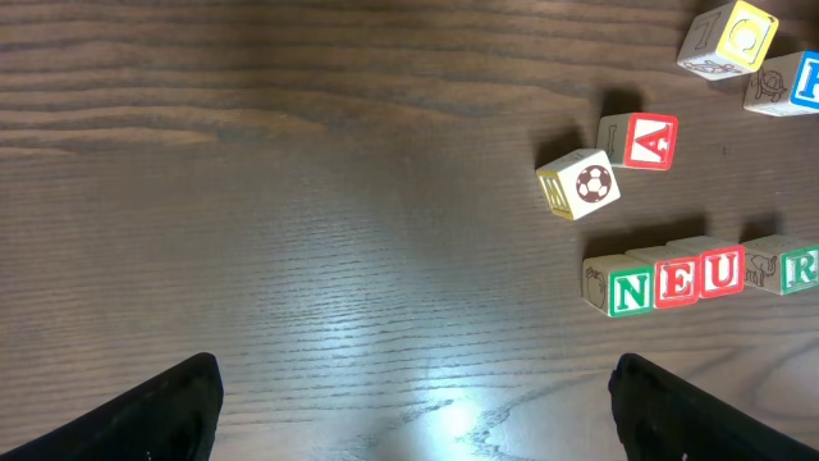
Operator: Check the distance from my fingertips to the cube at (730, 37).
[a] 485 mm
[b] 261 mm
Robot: b
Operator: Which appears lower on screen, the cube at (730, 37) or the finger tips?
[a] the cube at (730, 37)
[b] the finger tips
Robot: b
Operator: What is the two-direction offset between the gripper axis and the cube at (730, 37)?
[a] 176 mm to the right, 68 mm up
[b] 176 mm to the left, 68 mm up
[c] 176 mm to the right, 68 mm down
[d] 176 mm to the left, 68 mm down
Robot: a
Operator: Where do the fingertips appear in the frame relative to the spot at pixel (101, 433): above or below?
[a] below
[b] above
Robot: b
